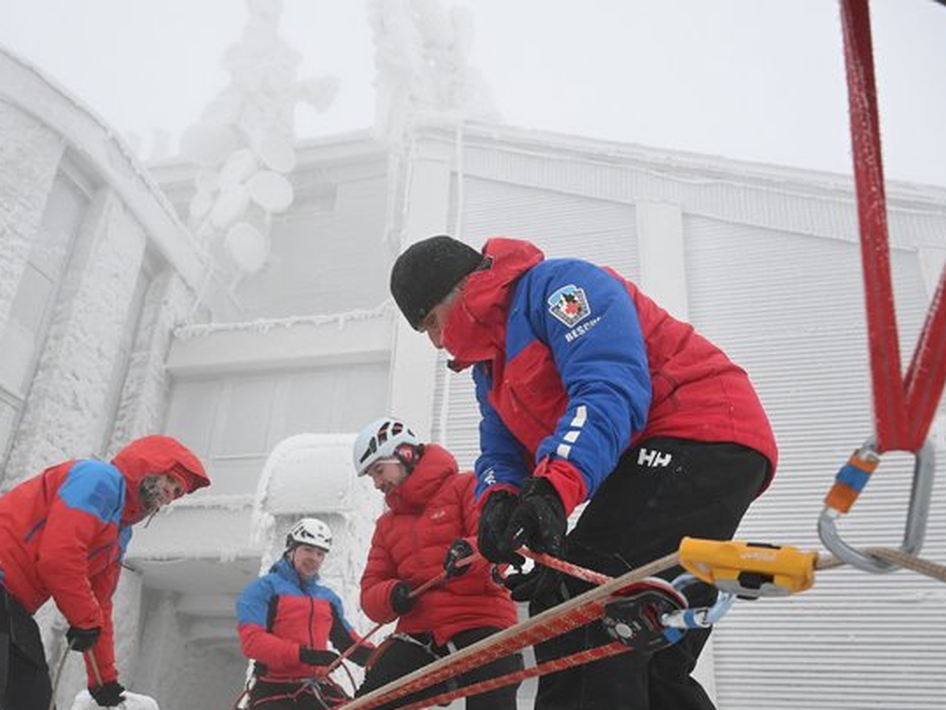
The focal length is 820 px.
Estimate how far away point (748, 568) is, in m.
1.292
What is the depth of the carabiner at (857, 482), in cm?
110.0
